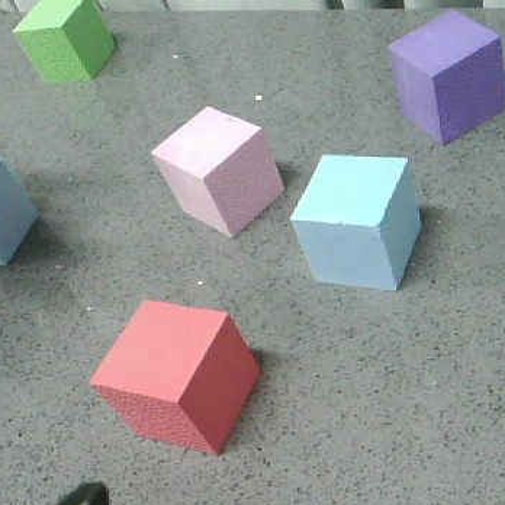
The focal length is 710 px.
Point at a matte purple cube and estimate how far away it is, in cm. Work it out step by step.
Pixel: (447, 64)
Edge pixels: (401, 103), (501, 46)
Apparent size = √((501 - 401)² + (103 - 46)²) = 115 px
Real size ≈ 8.5 cm
Depth = focal length · real size / apparent size = 710 · 8.5 / 115 = 52.5 cm
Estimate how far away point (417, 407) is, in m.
0.41
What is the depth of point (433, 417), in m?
0.40
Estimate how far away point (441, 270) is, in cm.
46.6
